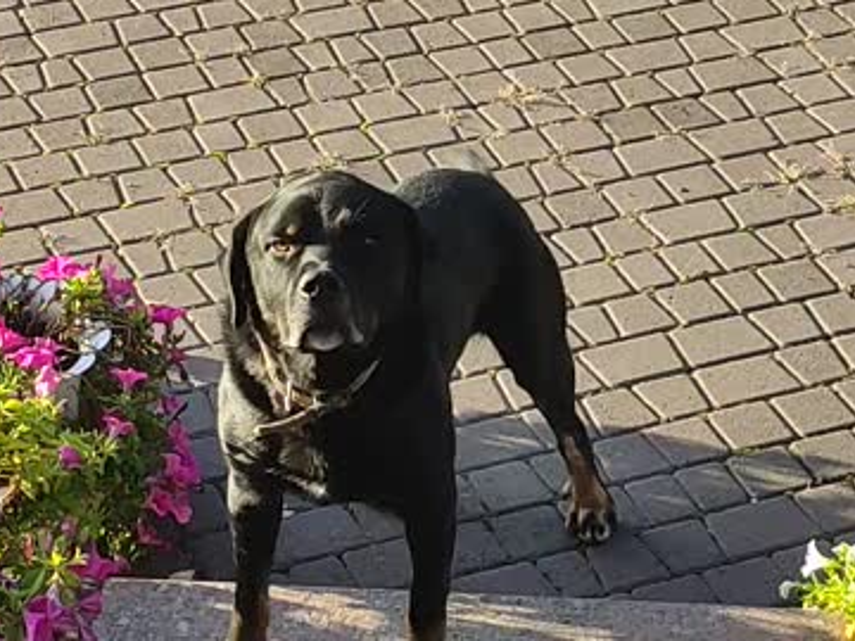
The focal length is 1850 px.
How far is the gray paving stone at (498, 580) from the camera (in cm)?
478.1
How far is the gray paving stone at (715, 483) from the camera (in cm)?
512.5
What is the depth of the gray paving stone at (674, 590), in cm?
477.3
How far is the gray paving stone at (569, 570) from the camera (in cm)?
482.0
